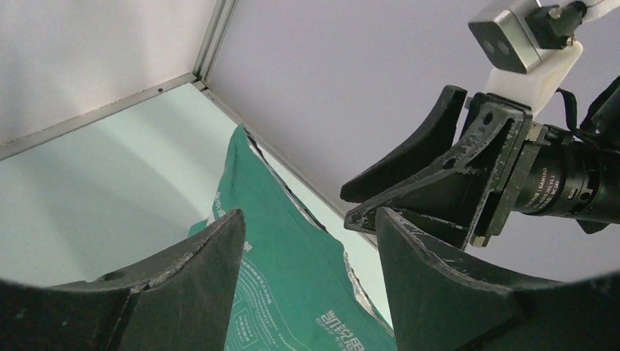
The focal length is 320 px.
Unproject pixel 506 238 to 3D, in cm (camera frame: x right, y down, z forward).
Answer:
(42.6, 13.5, 68.4)

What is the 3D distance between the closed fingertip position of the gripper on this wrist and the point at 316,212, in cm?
57.2

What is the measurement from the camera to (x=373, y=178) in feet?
0.830

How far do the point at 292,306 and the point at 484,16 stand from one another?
0.803 feet

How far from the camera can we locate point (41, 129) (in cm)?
51.2

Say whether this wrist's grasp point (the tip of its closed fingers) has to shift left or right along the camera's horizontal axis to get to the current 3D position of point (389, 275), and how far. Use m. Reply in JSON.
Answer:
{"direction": "right", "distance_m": 0.033}

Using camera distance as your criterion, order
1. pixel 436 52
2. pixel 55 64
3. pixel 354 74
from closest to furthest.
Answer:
1. pixel 55 64
2. pixel 436 52
3. pixel 354 74

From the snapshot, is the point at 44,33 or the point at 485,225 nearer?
the point at 485,225

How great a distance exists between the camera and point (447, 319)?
0.070 m

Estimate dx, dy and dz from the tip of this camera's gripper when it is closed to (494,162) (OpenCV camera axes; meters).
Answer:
(0.108, -0.026, 0.032)

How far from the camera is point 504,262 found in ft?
2.353

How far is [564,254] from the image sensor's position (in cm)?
64.9

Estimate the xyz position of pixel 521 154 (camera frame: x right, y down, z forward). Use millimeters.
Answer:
(124, -13, 185)

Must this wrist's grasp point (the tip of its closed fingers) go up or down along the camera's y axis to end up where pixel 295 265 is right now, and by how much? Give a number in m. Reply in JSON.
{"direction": "down", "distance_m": 0.051}

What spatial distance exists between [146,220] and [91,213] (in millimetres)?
77

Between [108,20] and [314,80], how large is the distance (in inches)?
14.93

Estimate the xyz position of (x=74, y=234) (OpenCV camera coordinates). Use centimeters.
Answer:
(-34.6, 8.4, 45.2)

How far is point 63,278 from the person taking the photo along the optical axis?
41.8 cm

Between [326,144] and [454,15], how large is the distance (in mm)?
368

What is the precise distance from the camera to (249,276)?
26.9 cm

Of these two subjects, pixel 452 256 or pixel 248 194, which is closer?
pixel 452 256

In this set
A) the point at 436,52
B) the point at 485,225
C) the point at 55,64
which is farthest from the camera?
the point at 436,52

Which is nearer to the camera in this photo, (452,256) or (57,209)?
(452,256)

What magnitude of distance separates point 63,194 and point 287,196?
17.07 inches

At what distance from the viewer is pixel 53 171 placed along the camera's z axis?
0.483 m

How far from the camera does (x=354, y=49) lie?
61.2cm

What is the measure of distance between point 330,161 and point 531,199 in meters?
0.582
